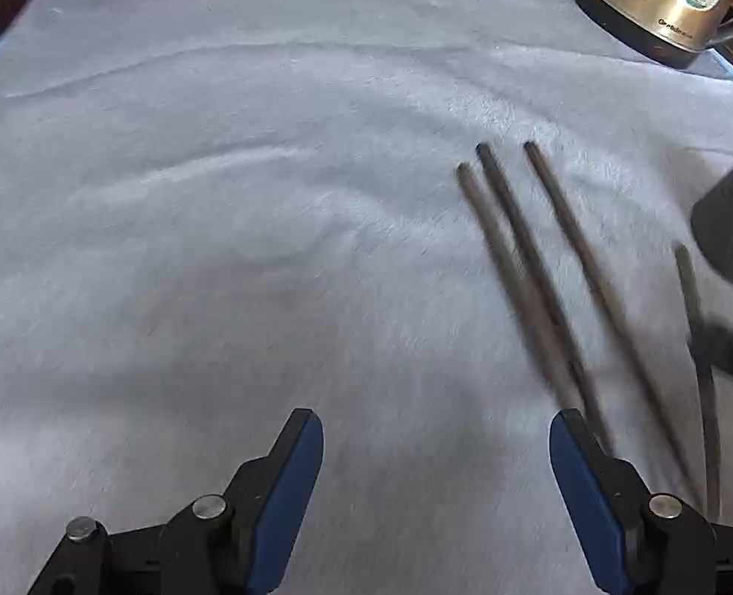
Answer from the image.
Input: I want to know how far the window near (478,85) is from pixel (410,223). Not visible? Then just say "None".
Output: None
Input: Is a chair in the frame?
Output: no
Input: Where in the image can you see the grey tablecloth? Not visible? Then just say "None".
Output: (210,236)
